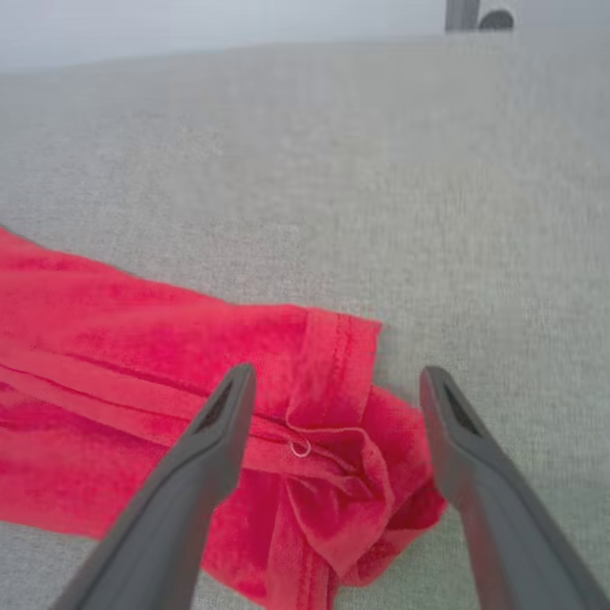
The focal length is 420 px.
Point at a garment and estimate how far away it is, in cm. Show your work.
Position in the image: (7, 369)
Endpoints: (71, 533), (150, 281)
Span in pixels = √((150 − 71)² + (533 − 281)²) = 264 px
Physical span ≈ 11.6 cm
Depth = focal length × physical span ÷ span in pixels = 420 × 11.6 ÷ 264 = 18.5 cm
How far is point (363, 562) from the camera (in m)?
0.15
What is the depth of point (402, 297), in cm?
20.4
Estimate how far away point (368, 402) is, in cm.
15.9
